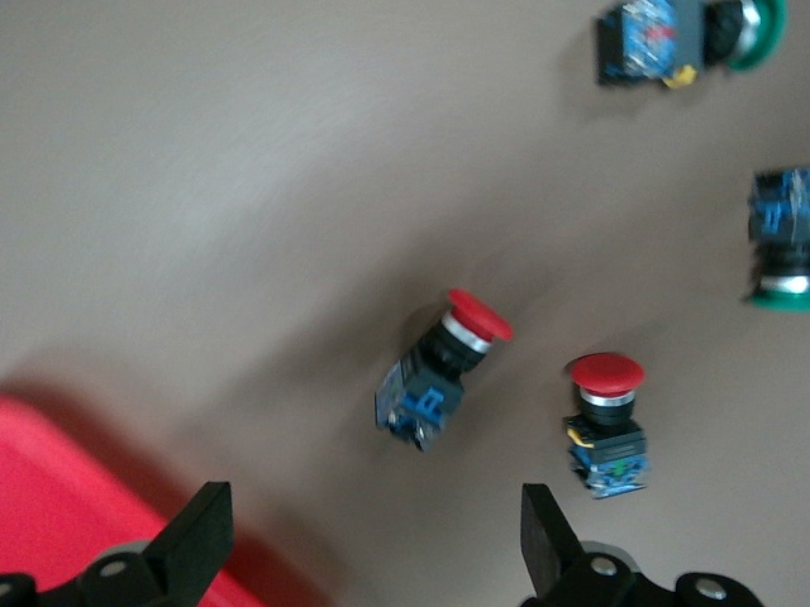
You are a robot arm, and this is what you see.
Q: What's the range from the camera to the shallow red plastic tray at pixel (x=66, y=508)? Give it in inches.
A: approximately 10.1 in
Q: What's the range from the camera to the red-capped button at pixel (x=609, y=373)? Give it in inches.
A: approximately 10.7 in
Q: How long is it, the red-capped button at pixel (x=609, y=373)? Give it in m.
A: approximately 0.040 m
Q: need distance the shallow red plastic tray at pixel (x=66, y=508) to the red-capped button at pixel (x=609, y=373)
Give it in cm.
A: approximately 30.1 cm
